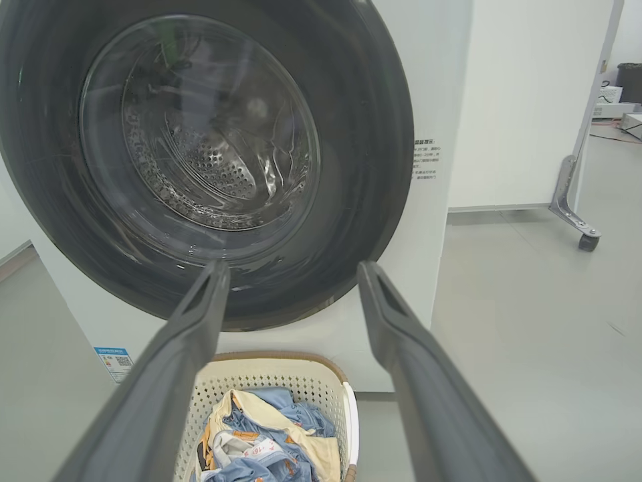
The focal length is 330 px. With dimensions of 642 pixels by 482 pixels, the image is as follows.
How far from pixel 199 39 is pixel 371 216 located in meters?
0.247

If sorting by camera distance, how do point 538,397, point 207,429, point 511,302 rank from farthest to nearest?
point 511,302
point 538,397
point 207,429

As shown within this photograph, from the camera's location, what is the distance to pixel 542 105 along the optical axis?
941 millimetres

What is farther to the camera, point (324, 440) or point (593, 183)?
point (593, 183)

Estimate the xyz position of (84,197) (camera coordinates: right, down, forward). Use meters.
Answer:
(-0.263, -0.049, 0.334)

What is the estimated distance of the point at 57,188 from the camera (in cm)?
31.2

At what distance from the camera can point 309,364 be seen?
50.6 centimetres

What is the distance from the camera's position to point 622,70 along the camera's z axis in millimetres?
2506

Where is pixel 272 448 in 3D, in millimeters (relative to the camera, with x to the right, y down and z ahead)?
(-66, 281, 438)

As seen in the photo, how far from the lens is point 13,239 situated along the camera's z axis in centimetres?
81.9

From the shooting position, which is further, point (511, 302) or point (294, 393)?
point (511, 302)

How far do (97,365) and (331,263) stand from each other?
0.601m

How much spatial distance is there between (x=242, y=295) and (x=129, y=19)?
0.313m

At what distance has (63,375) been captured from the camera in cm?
62.8

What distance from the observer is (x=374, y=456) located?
0.513 metres

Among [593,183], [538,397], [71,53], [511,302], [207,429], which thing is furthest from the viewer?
[593,183]

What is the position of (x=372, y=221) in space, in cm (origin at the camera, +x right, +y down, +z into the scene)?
(5.4, -2.1, 36.7)

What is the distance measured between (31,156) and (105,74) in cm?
11.1

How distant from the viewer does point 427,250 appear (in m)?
0.424

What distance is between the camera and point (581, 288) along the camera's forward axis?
841 millimetres

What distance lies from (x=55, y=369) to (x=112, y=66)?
26.92 inches

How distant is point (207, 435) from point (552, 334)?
0.692 meters

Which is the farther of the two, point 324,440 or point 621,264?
point 621,264
